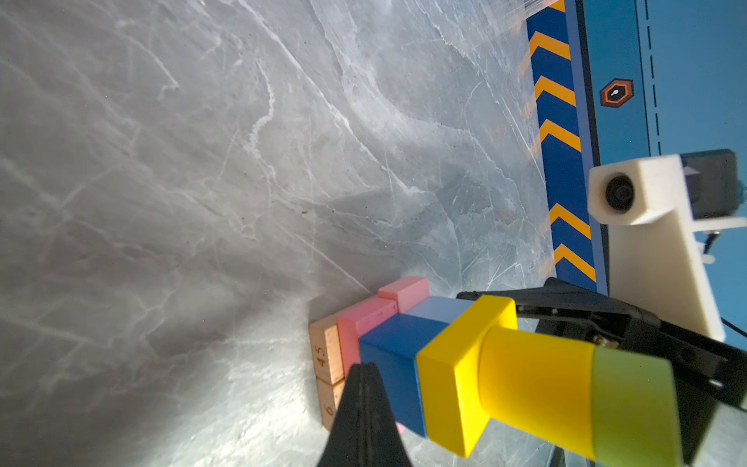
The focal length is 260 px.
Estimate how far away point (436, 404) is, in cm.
9.0
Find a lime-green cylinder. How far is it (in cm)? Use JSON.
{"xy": [634, 404], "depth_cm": 6.7}
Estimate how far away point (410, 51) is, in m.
0.210
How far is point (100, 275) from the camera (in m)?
0.083
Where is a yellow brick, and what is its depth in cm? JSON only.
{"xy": [452, 364], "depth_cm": 8.4}
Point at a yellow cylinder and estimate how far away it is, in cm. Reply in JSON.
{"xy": [533, 376], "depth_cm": 8.2}
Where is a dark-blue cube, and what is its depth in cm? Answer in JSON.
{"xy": [396, 343], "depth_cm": 10.4}
